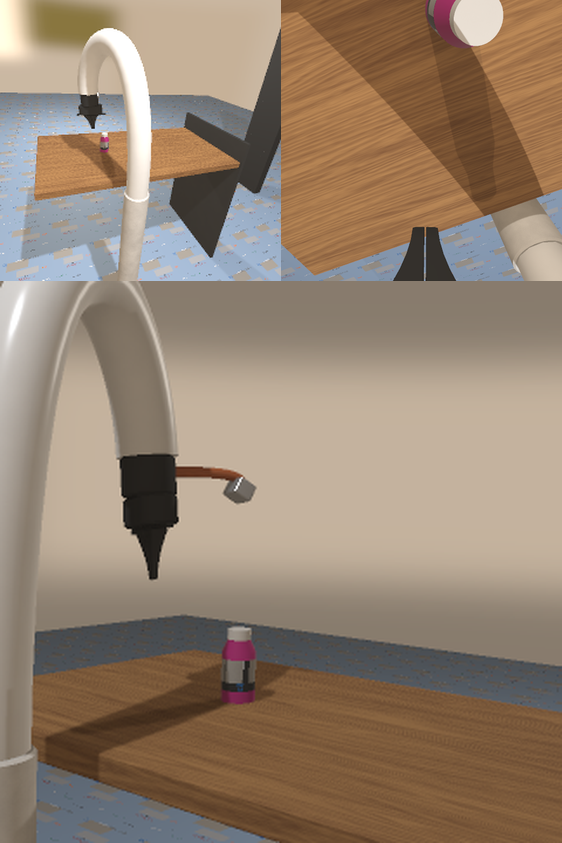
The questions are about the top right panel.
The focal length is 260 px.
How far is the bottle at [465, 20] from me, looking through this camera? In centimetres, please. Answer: 15.4
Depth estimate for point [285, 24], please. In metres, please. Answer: 0.228
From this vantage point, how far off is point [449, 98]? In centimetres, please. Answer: 27.7
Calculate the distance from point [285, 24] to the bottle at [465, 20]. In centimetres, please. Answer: 16.3
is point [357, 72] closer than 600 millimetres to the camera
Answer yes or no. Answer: yes
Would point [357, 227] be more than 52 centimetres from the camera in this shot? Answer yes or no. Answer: no
